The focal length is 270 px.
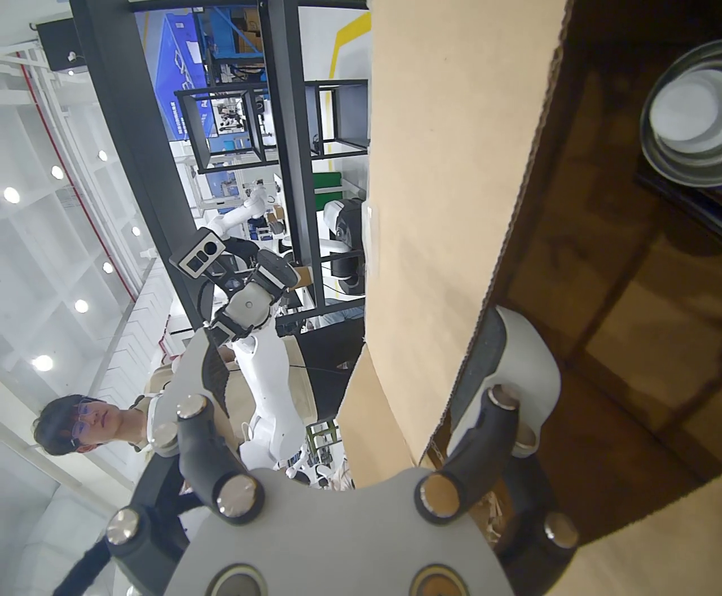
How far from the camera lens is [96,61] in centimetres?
40.6

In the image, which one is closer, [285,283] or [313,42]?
[285,283]

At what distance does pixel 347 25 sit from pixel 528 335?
228.1cm

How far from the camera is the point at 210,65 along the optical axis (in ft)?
8.275

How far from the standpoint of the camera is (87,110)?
359.5 centimetres

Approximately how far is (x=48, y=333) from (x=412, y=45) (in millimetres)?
4680

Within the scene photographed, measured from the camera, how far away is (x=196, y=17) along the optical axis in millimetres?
2315

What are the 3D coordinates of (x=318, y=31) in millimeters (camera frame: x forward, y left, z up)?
(1953, 257, 2114)

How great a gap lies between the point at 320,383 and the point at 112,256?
4915 millimetres

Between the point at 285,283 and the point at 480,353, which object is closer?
the point at 480,353

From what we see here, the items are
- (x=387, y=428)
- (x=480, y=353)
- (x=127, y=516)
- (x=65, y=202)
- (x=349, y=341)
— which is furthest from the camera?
(x=65, y=202)

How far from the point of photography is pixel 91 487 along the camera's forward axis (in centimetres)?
277.3

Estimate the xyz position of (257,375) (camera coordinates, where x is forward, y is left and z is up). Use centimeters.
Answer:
(50.9, 17.7, -13.8)

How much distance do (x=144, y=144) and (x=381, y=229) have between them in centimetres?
68.9

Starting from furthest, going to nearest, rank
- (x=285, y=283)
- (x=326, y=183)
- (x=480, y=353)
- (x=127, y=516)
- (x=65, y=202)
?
(x=65, y=202), (x=326, y=183), (x=285, y=283), (x=480, y=353), (x=127, y=516)

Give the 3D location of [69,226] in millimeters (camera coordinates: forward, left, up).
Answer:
(3476, 3853, 1054)

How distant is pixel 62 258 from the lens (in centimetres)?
335.5

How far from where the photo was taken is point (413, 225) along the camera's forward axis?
0.121 meters

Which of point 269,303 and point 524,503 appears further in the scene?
point 269,303

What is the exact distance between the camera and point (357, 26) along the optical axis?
1450mm

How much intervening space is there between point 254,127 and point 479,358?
175.8 cm

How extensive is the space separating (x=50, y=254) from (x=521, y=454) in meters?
4.974

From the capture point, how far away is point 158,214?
57.1 cm
